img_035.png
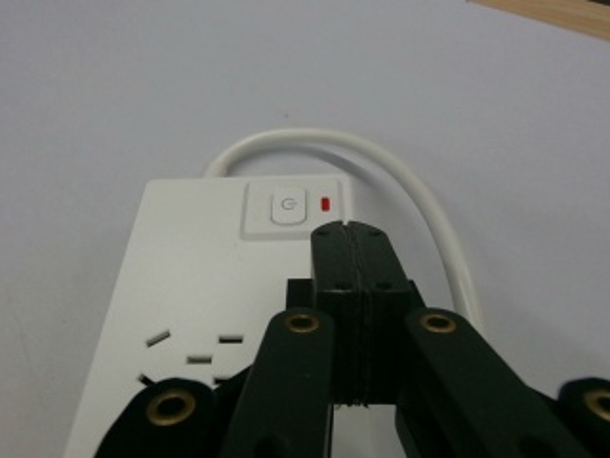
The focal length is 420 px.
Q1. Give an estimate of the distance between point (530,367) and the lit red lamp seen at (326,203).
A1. 3.6 in

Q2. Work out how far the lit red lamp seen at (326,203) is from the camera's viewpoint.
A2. 6.2 in

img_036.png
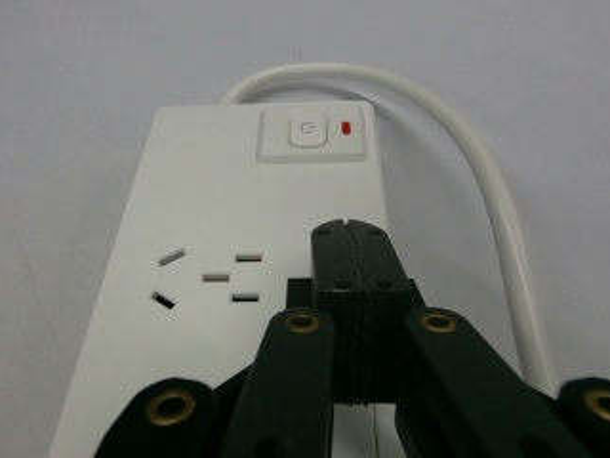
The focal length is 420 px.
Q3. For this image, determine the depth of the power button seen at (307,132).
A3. 5.7 in

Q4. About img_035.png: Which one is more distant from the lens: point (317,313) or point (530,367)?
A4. point (530,367)

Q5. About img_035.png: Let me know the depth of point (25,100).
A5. 9.8 in

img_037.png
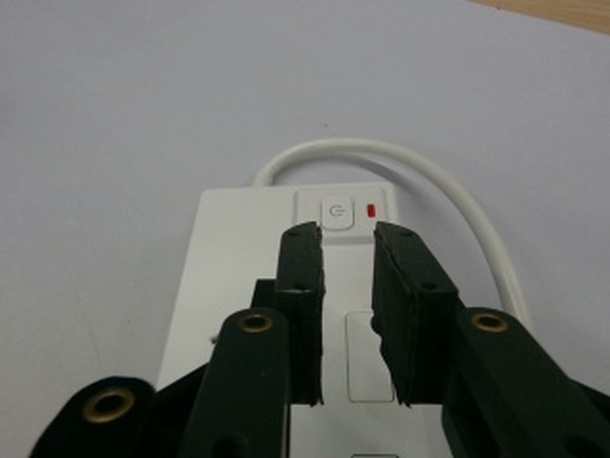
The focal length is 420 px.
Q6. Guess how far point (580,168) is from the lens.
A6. 7.9 in

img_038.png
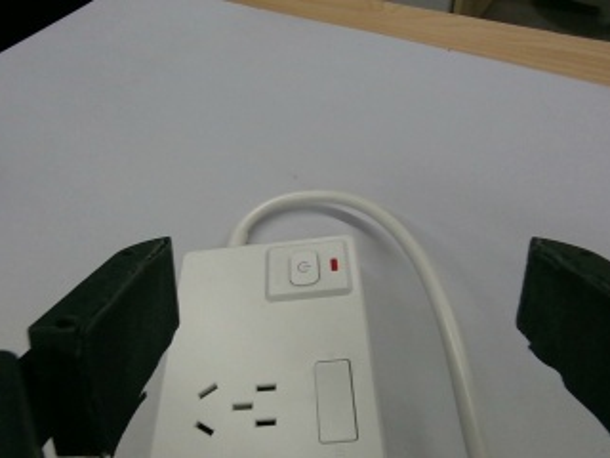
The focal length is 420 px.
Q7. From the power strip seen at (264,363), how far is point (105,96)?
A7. 11.3 in

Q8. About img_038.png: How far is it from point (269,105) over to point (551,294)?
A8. 10.3 in

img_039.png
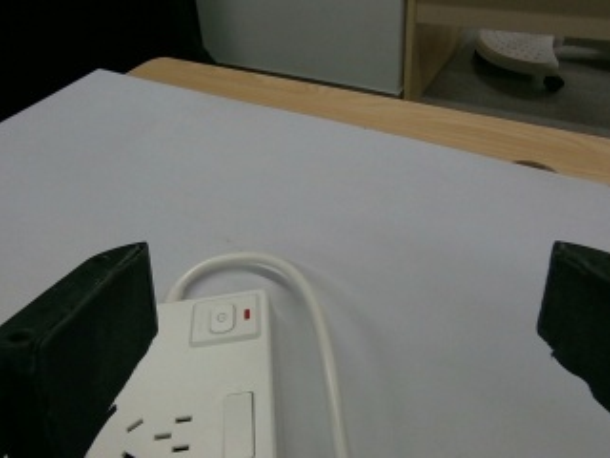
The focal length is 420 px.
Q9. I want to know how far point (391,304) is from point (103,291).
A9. 7.9 in

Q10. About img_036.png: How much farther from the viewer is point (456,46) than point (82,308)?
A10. 2.9 in

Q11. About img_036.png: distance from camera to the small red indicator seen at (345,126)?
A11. 5.8 in

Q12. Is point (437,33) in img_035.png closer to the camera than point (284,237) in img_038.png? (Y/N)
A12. N

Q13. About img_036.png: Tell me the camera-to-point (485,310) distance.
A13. 5.3 in

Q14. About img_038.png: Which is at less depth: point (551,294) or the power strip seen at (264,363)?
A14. point (551,294)

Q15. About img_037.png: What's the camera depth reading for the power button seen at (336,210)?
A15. 6.6 in

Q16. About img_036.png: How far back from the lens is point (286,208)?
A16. 5.1 in

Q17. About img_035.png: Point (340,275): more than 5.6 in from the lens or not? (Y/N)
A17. N

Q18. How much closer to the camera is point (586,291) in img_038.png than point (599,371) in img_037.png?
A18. 2.8 in

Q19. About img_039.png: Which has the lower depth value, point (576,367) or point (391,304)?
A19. point (576,367)

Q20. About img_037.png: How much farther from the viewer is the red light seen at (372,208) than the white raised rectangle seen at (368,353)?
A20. 1.3 in

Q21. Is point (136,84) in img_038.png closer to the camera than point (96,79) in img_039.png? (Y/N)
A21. Y

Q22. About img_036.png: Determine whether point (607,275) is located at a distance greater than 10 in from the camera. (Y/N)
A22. N

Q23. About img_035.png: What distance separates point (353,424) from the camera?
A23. 3.7 in

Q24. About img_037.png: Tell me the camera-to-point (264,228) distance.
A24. 6.6 in

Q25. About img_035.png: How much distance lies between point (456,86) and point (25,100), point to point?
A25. 10.0 in

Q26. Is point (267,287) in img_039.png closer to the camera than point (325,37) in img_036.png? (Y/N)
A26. N

